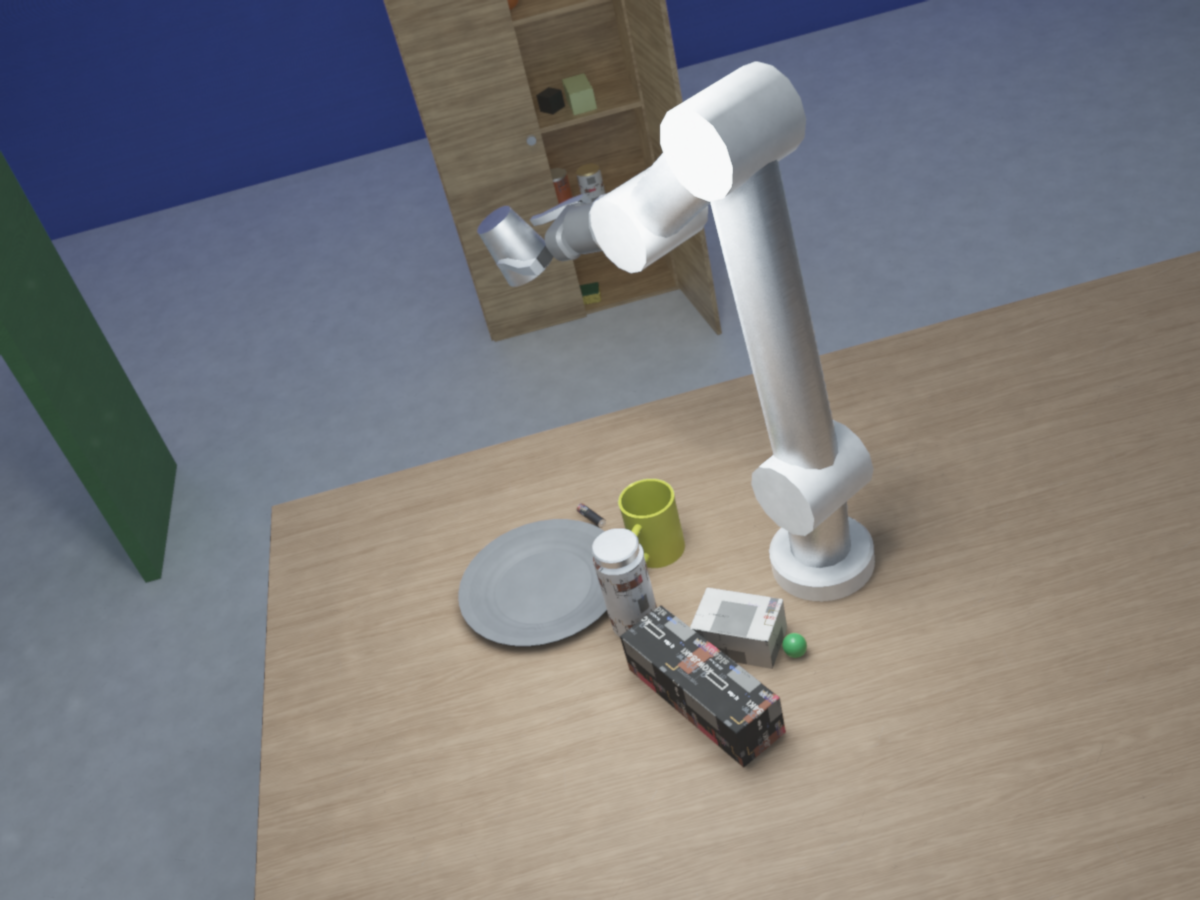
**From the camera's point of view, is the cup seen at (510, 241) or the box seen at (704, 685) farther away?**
cup

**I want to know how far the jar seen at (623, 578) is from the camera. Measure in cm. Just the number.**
148

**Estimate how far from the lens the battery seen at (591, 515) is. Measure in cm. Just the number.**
173

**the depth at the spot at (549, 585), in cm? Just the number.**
165

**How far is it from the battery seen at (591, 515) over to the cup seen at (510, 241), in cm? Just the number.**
39

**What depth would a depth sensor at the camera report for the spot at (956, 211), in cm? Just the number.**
367

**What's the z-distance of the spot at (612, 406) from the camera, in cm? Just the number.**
330

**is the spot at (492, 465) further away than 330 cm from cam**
no

